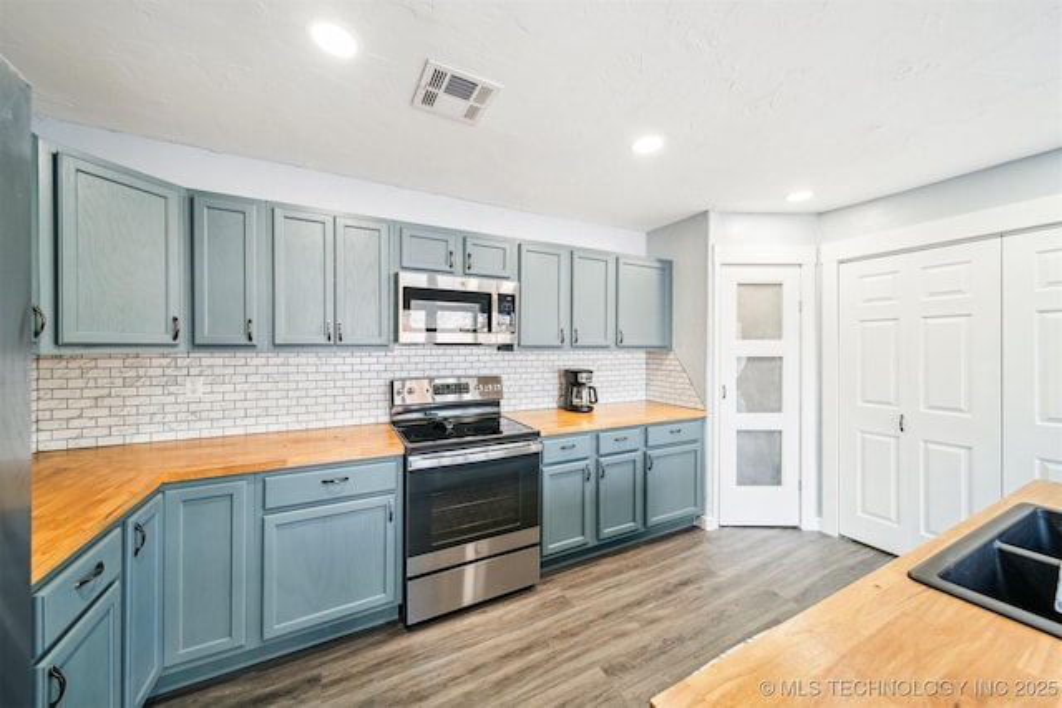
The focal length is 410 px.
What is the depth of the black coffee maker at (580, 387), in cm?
332.0
